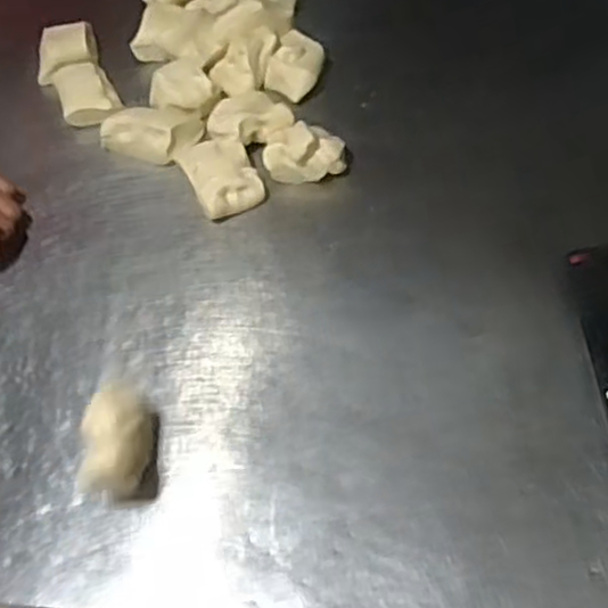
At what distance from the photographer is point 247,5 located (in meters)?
0.731

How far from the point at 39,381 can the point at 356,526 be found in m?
0.273

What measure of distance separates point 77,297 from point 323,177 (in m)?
0.235

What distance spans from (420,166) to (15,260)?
1.200 ft

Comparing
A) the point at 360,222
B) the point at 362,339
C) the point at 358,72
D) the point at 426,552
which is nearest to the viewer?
the point at 426,552

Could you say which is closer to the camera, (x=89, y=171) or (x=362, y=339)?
(x=362, y=339)

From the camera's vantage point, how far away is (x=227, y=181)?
678 mm

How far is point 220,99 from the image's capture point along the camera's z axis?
0.751 m

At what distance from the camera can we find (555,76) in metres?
0.737

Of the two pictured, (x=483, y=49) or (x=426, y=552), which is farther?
(x=483, y=49)

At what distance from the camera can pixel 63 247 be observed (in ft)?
2.279

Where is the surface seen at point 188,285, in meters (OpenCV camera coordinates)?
(-0.096, -0.016, 0.656)

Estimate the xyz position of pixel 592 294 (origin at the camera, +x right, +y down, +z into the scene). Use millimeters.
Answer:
(226, -8, 594)

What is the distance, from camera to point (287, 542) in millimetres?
539

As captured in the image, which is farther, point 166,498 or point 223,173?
point 223,173

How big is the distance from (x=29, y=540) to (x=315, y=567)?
0.202 m

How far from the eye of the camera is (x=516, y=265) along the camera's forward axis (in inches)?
25.61

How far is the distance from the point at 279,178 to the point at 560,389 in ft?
0.997

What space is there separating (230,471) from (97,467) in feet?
0.313

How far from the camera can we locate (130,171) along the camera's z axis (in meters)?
0.720

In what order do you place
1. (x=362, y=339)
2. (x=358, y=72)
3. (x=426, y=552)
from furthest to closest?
(x=358, y=72), (x=362, y=339), (x=426, y=552)

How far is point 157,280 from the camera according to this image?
0.664m

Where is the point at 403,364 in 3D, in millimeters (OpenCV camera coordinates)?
(78, 47, 602)
